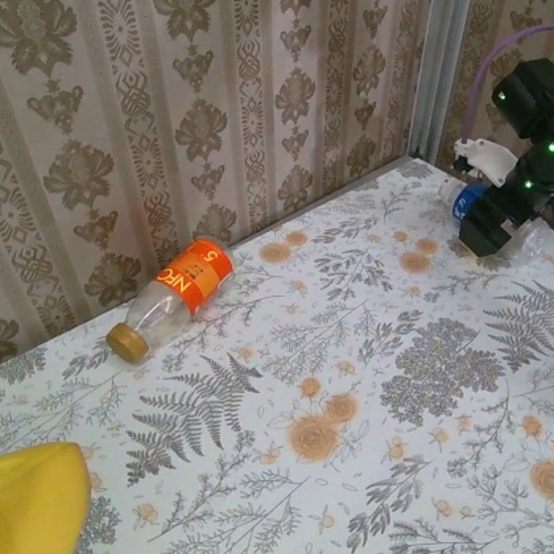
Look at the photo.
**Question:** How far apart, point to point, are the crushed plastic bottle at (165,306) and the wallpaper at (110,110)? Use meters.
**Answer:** 0.199

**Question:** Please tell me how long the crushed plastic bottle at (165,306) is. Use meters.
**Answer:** 0.155

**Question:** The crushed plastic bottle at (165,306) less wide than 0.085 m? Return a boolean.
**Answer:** true

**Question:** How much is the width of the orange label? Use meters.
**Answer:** 0.069

